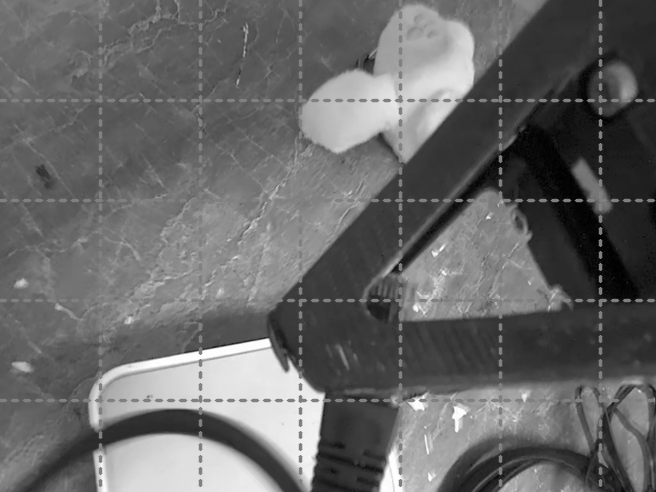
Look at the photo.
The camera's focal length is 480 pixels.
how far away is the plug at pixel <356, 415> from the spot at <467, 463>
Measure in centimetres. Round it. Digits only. 17
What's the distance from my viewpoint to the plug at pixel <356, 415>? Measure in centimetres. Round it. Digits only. 8
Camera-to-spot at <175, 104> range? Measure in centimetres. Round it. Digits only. 21
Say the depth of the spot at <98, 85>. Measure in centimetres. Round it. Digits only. 19
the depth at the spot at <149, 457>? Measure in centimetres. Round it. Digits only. 14
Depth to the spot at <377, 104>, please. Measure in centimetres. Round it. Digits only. 23
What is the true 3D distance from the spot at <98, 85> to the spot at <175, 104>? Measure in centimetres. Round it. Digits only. 3
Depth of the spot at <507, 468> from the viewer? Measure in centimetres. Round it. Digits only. 22
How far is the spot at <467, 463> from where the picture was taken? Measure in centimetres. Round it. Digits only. 22
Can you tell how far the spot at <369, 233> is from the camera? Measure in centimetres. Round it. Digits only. 8
